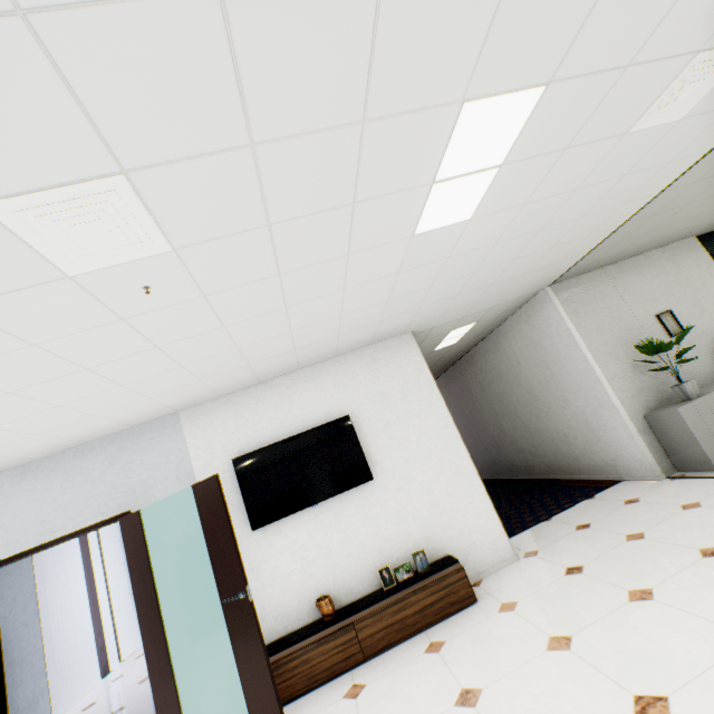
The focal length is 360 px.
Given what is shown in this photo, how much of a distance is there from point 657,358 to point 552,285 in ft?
5.99

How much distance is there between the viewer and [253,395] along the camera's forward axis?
440 centimetres

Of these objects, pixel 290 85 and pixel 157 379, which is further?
pixel 157 379

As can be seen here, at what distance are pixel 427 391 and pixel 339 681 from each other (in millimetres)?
3036

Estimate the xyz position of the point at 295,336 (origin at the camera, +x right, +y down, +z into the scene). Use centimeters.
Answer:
(-61, -20, 351)

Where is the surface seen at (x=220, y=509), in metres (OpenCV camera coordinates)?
(-1.27, 1.41, 3.30)

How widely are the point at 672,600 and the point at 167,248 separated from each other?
13.0 ft

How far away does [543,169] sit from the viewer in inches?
96.8

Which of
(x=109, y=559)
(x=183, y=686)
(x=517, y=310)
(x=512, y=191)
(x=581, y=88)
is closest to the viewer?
(x=581, y=88)

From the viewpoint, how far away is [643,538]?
3453mm

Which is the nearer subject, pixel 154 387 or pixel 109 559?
pixel 154 387

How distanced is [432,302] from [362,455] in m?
1.97

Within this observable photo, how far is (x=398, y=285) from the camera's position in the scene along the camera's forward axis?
3322 mm

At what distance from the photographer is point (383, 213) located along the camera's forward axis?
7.32ft

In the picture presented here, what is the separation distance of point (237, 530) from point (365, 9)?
432cm

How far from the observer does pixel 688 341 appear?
5.39 metres

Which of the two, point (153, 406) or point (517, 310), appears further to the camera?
point (517, 310)

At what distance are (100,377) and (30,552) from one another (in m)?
2.45

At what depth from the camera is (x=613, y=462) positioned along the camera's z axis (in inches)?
209

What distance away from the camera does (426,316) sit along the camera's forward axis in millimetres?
4539

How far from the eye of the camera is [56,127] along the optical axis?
1.16 metres

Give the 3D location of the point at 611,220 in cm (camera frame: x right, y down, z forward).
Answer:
(278, -149, 389)

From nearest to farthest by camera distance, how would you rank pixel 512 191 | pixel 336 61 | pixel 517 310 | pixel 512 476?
1. pixel 336 61
2. pixel 512 191
3. pixel 517 310
4. pixel 512 476
